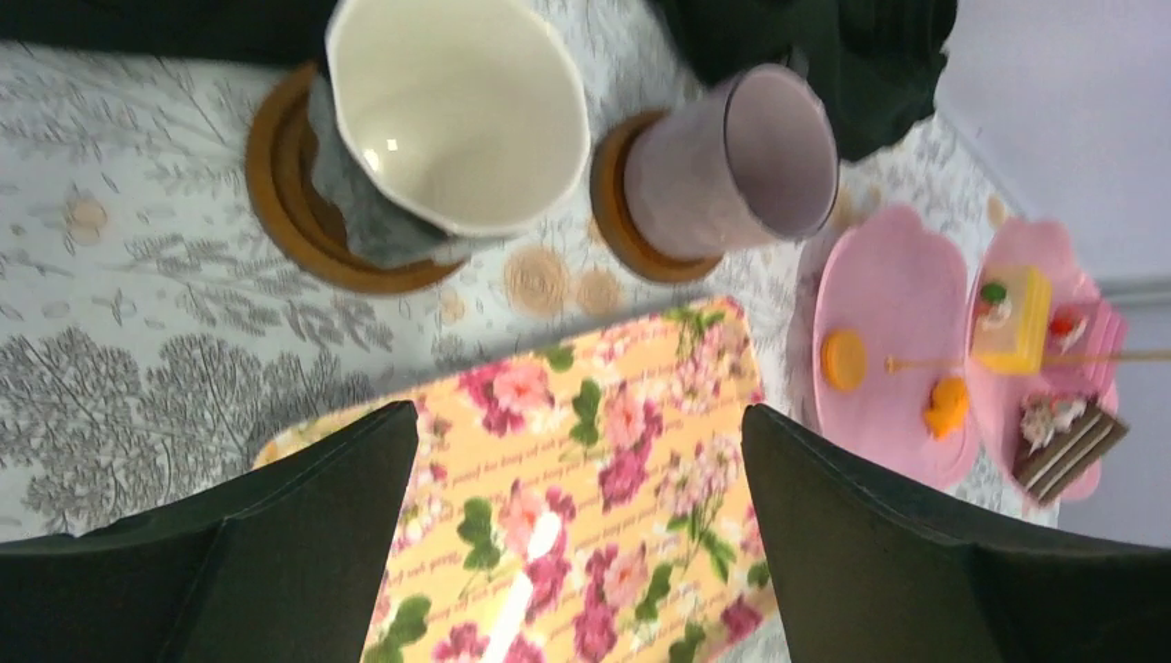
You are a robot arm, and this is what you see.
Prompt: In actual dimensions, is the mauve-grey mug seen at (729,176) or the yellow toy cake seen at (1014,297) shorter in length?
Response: yellow toy cake

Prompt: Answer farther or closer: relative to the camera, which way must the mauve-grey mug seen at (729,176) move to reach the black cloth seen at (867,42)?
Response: farther

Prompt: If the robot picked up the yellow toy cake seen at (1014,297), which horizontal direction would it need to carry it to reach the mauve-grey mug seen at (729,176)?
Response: left

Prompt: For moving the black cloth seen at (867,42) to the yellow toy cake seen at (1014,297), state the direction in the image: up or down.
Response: down

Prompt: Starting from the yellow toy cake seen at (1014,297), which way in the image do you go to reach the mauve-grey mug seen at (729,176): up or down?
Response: up

